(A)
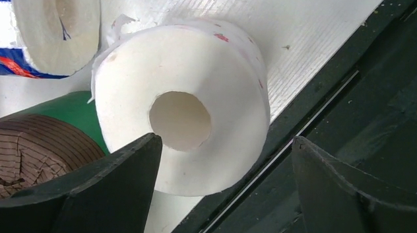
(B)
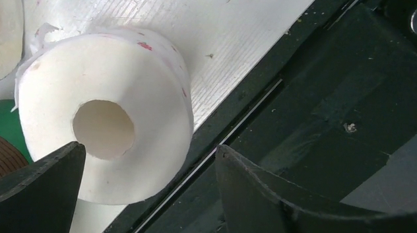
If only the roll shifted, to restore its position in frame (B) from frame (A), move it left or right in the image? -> Left
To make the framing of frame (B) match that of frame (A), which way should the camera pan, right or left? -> Left
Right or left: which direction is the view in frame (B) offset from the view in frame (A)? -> Right
